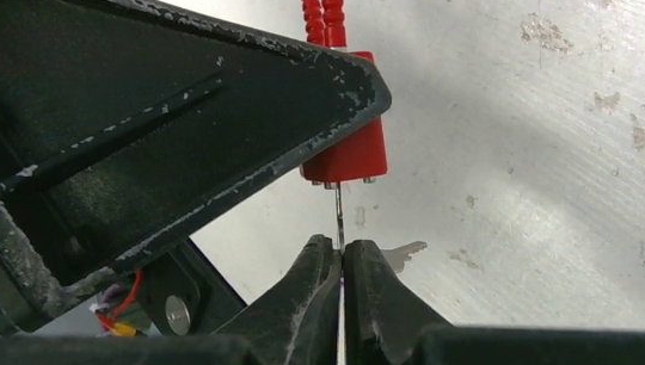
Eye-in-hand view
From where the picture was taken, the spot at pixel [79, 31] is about 105 mm away.
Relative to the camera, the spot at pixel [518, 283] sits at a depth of 213 mm.
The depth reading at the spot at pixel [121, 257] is 99 mm.
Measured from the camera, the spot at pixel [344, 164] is 127 mm away.
